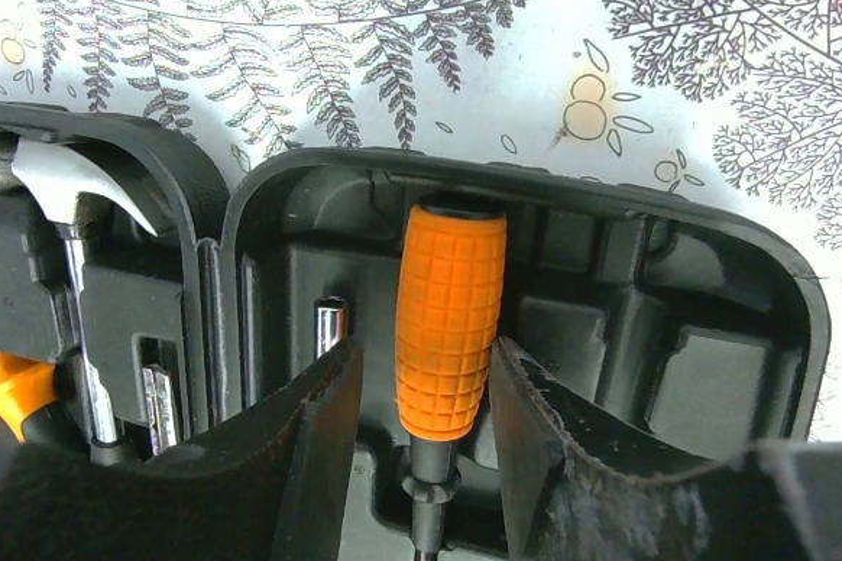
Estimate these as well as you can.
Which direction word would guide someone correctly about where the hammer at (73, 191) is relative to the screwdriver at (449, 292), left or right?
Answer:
left
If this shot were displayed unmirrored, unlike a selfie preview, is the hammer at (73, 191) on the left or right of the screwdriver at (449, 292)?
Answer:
left
